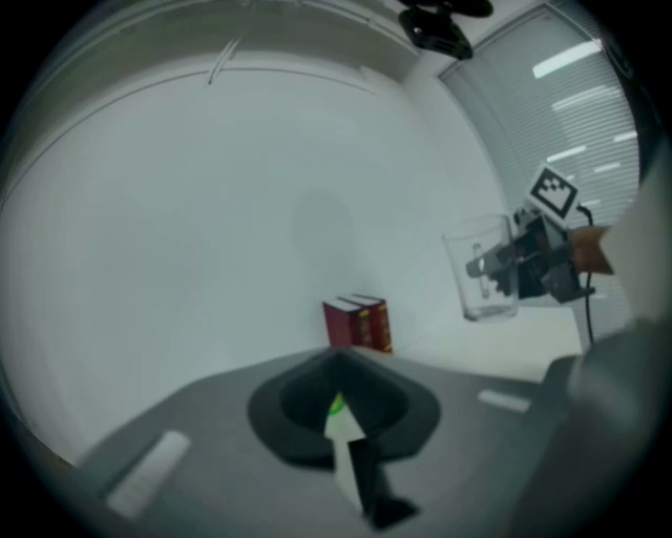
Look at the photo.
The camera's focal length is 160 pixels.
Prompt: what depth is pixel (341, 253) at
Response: Somewhere near 19.3 in.

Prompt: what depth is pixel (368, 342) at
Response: Somewhere near 12.3 in.

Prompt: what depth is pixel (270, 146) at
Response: Somewhere near 16.5 in.

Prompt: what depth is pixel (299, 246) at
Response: Somewhere near 17.4 in.

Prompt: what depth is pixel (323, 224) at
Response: Somewhere near 18.7 in.

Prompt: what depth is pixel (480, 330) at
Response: Somewhere near 19.9 in.

